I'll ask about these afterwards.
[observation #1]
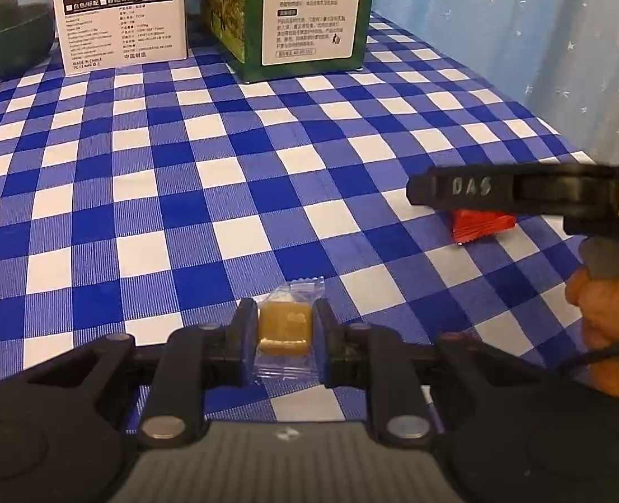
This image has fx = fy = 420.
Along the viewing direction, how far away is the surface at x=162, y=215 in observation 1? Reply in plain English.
About 231 mm.
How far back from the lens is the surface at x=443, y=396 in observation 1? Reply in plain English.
The surface at x=443, y=396 in observation 1 sits about 87 mm away.
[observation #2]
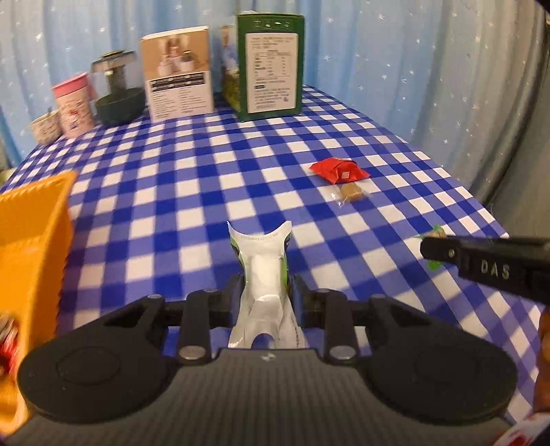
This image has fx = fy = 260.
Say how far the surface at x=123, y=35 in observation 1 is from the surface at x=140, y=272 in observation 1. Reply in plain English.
Close to 272 mm.
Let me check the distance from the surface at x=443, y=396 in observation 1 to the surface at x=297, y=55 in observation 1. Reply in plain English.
roughly 334 mm
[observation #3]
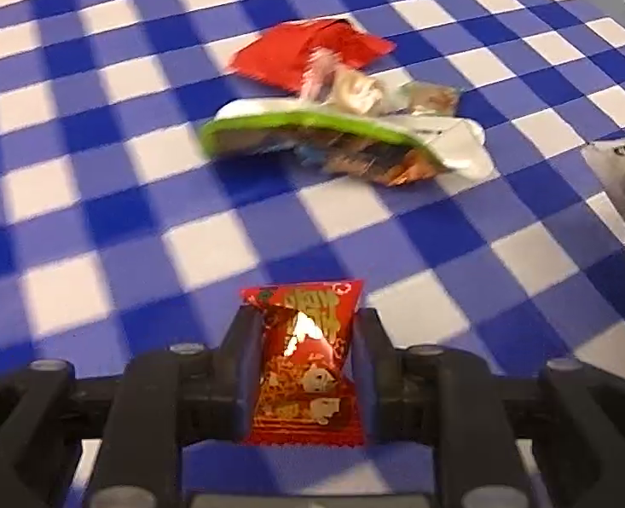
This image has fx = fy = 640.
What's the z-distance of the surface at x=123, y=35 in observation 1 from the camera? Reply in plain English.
Around 336 mm.
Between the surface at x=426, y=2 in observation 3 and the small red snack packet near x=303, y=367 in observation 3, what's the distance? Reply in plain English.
approx 272 mm
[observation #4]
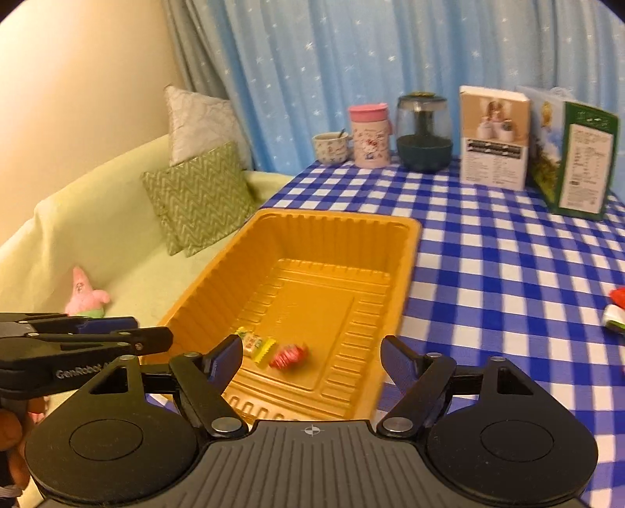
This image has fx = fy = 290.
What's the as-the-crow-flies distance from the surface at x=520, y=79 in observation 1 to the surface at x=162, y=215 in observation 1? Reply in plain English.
I'd say 875 mm.
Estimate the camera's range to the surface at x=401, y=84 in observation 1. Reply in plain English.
About 371 mm from the camera.
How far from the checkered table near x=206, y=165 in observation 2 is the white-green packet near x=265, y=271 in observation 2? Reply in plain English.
I'd say 225 mm.
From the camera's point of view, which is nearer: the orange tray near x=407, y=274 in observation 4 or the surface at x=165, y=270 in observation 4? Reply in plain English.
Should be the orange tray near x=407, y=274 in observation 4.
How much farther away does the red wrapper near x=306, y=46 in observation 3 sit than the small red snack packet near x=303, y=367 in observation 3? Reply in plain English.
That's about 128 mm.
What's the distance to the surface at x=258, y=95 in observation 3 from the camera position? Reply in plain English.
Around 283 mm.
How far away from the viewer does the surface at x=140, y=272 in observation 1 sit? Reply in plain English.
Approximately 204 mm.
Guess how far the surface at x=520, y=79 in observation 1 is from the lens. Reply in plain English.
Maybe 797 mm.
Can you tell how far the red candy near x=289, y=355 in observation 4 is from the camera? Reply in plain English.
Its depth is about 261 mm.
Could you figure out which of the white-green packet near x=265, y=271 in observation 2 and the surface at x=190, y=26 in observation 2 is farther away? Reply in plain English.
It's the surface at x=190, y=26 in observation 2.
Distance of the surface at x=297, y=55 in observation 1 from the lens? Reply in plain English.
Somewhere near 346 mm.
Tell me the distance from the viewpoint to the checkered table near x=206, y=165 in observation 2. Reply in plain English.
Looks like 336 mm.
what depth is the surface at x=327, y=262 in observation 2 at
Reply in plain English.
Close to 227 mm.
